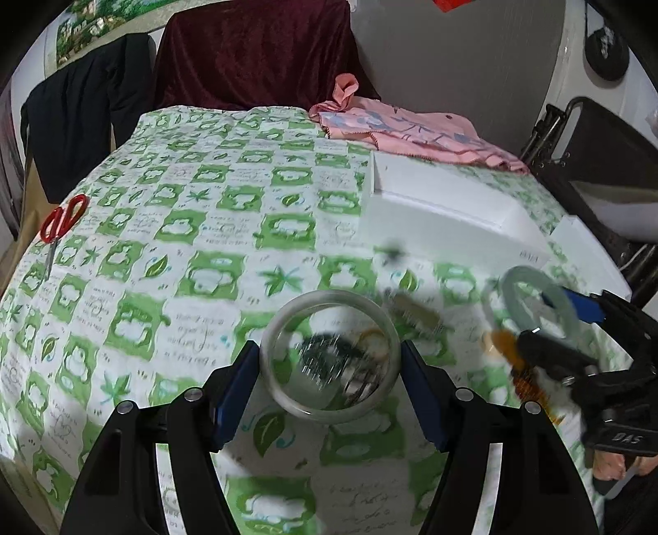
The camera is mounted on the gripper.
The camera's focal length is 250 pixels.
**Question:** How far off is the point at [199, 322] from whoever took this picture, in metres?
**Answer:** ~0.137m

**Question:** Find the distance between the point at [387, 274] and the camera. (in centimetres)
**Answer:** ~18.4cm

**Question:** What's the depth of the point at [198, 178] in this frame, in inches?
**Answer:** ~9.4in

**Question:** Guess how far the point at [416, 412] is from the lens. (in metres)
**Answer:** ~0.087m

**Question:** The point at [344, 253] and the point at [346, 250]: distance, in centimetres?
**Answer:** ~0.4cm

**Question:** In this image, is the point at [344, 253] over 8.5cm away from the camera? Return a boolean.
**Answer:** true

